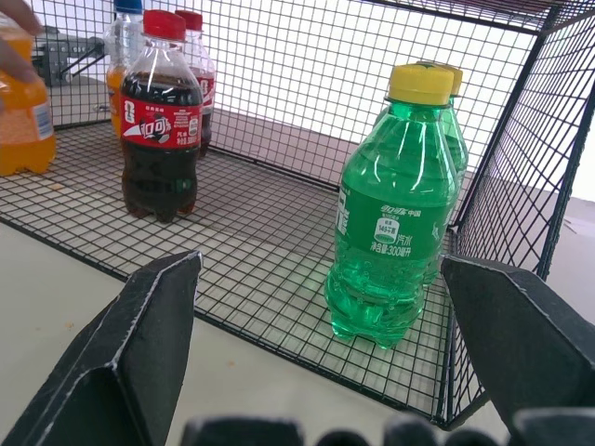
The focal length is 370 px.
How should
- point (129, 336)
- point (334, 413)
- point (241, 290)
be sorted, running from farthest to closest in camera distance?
point (241, 290) > point (334, 413) > point (129, 336)

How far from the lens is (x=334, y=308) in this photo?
226 millimetres

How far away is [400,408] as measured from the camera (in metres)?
0.19

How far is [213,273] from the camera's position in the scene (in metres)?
0.26

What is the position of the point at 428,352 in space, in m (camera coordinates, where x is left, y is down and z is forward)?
(-0.085, 0.082, 0.231)

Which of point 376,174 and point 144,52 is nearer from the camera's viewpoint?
point 376,174

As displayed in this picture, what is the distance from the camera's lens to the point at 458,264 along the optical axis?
3.86 inches

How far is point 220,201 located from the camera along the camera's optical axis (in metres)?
0.36

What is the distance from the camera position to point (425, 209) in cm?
18.6

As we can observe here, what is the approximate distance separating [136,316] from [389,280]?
165mm

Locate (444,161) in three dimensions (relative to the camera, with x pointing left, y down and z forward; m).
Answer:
(-0.077, -0.032, 0.187)

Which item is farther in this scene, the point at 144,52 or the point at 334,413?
the point at 144,52

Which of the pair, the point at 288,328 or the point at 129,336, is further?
the point at 288,328

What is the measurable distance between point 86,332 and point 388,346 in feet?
0.64

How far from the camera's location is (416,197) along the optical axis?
18.4 centimetres

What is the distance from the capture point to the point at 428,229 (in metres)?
0.19

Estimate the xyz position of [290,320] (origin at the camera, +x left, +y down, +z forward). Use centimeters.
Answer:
(0.2, 6.2, 23.4)

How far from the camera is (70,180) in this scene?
13.54 inches

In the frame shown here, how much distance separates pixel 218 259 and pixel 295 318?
78 mm

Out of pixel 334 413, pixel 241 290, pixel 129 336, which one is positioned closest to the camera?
pixel 129 336

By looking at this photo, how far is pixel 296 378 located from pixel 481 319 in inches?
5.21

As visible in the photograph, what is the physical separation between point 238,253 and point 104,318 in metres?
0.22

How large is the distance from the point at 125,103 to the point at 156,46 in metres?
0.05
